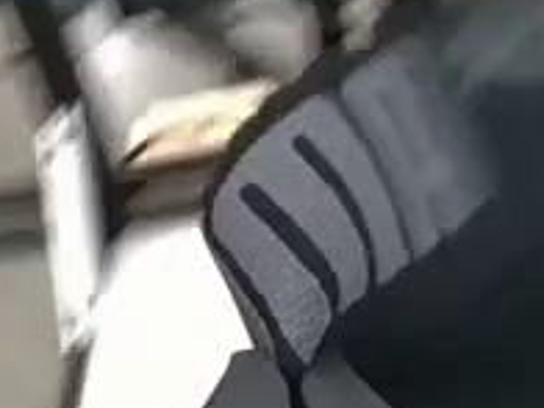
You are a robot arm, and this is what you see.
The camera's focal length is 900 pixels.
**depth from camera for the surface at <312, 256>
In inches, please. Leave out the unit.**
4.4

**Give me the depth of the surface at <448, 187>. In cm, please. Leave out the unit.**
11.7

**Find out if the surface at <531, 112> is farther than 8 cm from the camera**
yes

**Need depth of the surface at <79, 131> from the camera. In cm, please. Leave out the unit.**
61.4

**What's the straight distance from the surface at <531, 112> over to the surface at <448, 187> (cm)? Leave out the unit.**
1.5

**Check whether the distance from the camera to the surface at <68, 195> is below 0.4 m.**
no

